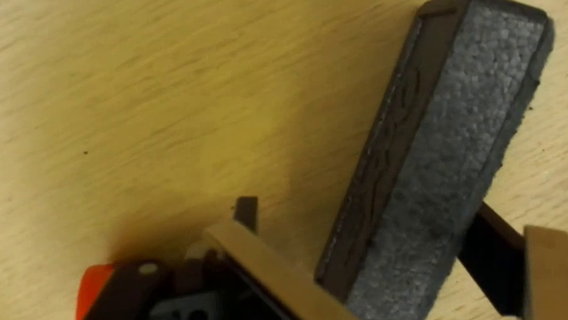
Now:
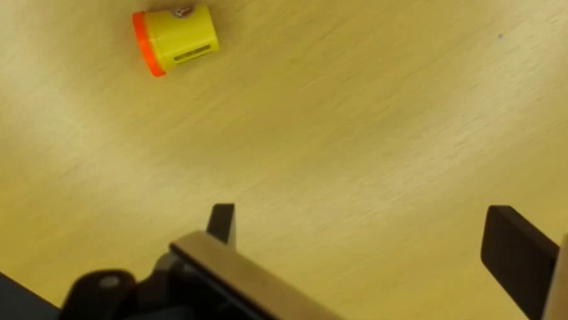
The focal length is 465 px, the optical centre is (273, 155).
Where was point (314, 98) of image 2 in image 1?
out of view
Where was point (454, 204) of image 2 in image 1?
out of view
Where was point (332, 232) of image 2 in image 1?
out of view
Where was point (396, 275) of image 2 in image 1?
out of view
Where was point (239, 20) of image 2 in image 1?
hidden
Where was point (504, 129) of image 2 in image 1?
out of view
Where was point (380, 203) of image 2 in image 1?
out of view
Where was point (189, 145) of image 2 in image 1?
out of view
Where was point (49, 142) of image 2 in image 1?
out of view
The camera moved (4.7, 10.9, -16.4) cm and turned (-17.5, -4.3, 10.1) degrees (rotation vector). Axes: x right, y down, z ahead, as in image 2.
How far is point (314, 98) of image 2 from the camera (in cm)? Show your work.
Same point in image 1: out of view, so can't triangulate
Estimated depth ≈ 42.4 cm
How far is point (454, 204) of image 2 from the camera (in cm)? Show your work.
Same point in image 1: out of view, so can't triangulate
Estimated depth ≈ 49.4 cm
